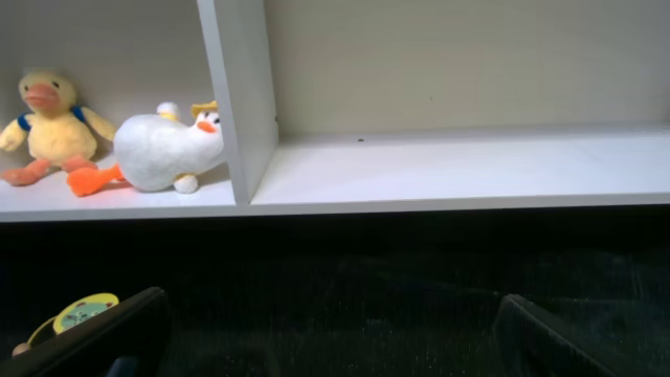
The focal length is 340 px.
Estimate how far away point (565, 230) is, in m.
0.407
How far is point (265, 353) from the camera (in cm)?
28.8
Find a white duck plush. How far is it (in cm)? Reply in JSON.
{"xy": [165, 151], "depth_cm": 32.3}
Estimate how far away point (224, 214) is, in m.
0.325
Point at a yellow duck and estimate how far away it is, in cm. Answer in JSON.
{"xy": [61, 140], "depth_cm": 38.4}
